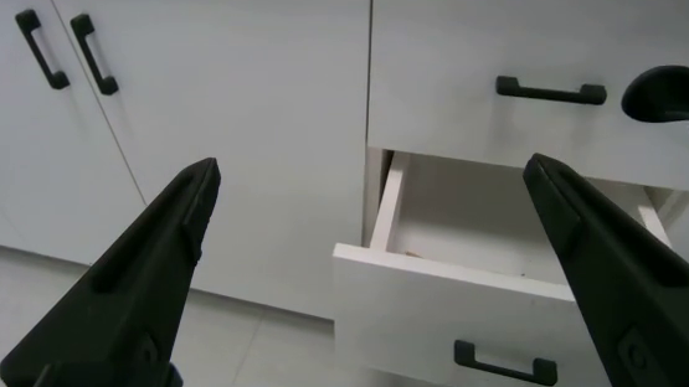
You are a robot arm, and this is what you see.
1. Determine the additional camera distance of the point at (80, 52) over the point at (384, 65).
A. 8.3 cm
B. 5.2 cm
A.
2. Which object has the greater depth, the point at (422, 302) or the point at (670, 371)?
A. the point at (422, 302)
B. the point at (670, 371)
A.
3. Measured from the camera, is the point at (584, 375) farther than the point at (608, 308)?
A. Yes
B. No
A.
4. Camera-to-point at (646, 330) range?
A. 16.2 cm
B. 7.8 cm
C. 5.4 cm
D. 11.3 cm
B.
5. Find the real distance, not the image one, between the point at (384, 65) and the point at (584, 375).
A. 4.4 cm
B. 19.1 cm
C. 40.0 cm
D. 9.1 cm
C.
